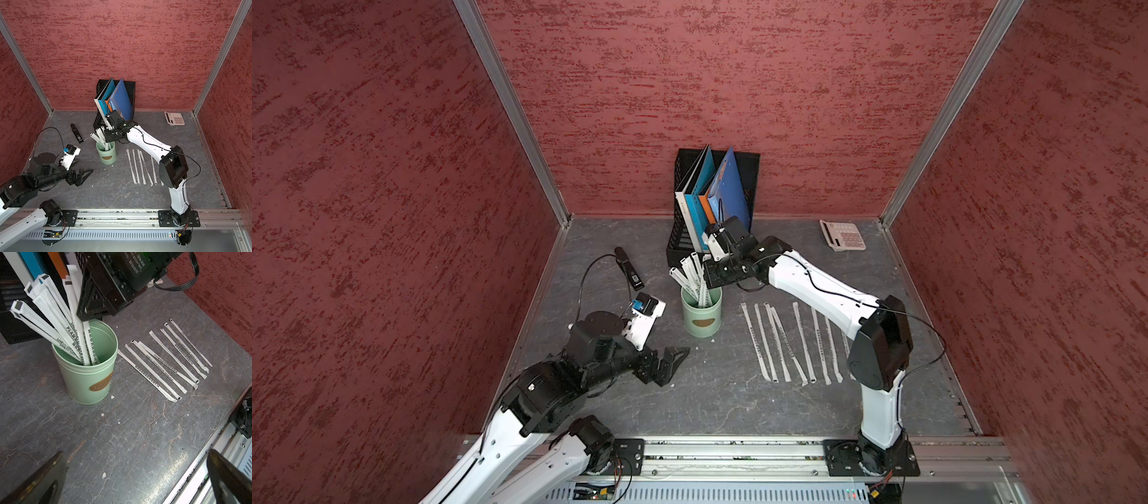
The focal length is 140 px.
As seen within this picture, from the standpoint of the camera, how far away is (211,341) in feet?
1.847

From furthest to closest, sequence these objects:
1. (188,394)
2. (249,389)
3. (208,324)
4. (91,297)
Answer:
(208,324) > (249,389) > (188,394) > (91,297)

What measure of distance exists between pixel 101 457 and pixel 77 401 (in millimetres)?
128

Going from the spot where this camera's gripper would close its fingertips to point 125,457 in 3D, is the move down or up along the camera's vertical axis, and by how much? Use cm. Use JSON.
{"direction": "down", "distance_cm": 11.4}

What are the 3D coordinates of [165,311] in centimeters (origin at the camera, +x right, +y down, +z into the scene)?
(16.8, -26.3, 58.6)

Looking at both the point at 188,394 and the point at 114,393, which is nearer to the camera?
the point at 114,393

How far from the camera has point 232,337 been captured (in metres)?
0.664

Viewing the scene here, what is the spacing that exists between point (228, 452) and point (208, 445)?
0.060 metres

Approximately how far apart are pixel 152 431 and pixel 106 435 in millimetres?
112

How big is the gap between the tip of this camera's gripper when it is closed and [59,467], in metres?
0.048

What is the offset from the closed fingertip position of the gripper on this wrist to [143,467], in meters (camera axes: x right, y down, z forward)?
(0.032, 0.136, 0.217)

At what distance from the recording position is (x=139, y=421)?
0.356m

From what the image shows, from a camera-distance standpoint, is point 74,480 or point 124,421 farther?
point 124,421

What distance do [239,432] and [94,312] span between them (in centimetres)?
48.6

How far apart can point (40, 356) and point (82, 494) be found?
313 mm

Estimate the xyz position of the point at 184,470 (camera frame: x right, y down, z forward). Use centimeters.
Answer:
(13.8, 20.3, 32.5)

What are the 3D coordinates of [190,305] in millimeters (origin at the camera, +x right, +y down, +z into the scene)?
(312, -325, 653)

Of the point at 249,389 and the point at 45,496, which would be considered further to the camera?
the point at 249,389

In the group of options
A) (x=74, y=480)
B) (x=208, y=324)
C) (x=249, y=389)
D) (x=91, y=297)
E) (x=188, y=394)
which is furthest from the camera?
(x=208, y=324)

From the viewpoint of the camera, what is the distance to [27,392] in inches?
13.34

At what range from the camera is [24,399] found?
1.088ft

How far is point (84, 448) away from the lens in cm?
30.9

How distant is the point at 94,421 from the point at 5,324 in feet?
0.935

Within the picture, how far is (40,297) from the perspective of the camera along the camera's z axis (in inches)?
8.01

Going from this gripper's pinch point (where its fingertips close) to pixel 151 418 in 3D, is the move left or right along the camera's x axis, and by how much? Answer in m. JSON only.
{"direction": "right", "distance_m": 0.060}

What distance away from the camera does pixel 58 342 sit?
0.766 ft

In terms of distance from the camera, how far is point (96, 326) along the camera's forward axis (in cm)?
27.3
